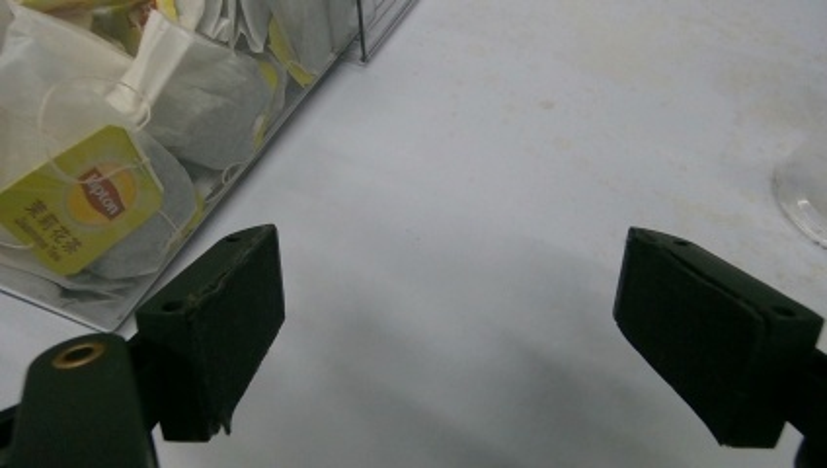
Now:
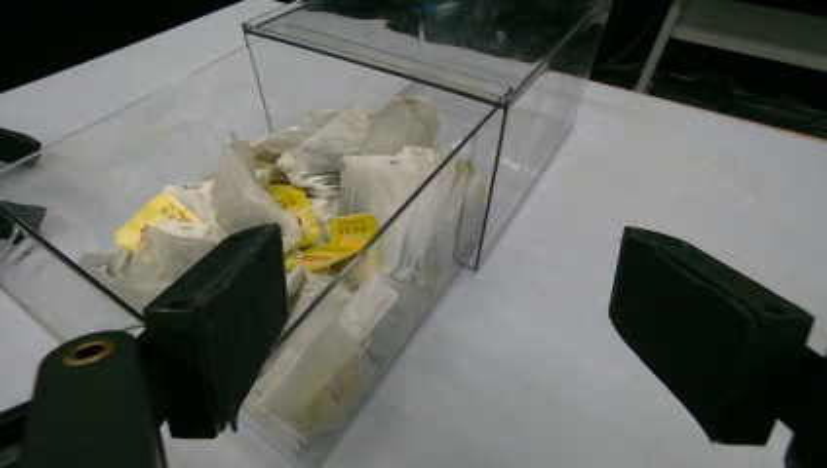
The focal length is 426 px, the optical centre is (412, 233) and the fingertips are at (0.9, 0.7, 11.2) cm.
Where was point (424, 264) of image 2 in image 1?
[256, 18]
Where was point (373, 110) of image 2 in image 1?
out of view
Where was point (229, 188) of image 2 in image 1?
out of view
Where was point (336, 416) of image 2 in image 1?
[124, 243]
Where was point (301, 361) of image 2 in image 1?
out of view
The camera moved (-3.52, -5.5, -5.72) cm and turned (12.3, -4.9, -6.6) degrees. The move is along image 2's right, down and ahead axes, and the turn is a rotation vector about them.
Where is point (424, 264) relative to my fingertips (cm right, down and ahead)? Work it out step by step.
In image 1: (256, 18)
Lens distortion: small
Corrected for the turn = (256, 18) rotated by (-12.3, 4.9, 6.6) degrees = (325, 114)
Shift in y = 114 - 264 = -150 px
Pixels from centre = 114 - 233 = -119 px
Depth = (focal length * move down - pixels from centre * move ahead) / shift = (426 * (-5.5) - (-119) * (-5.72)) / (-150) = (-2343 - 680.68) / (-150) = -3023.68 / (-150) = 20.2 cm
Right of the camera = (x - centre x) * depth / focal length = (424 - 412) * 20.2 / 426 = 0.6 cm
Down from the camera = (y - centre y) * depth / focal length = (264 - 233) * 20.2 / 426 = 1.5 cm
Offset = (right, down, depth) - fingertips = (0.6, 1.5, 20.2) - (0.9, 0.7, 11.2) = (-0.3, 0.8, 9.0) cm
Between the fingers? no
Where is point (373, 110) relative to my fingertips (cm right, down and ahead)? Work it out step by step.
In image 1: out of view, so can't triangulate
Depth: about 24.5 cm
Right of the camera = (x - centre x) * depth / focal length = (373 - 412) * 24.5 / 426 = -2.2 cm
Down from the camera = (y - centre y) * depth / focal length = (110 - 233) * 24.5 / 426 = -7.1 cm
Offset = (right, down, depth) - fingertips = (-2.2, -7.1, 24.5) - (0.9, 0.7, 11.2) = (-3.1, -7.8, 13.3) cm
Between the fingers? no
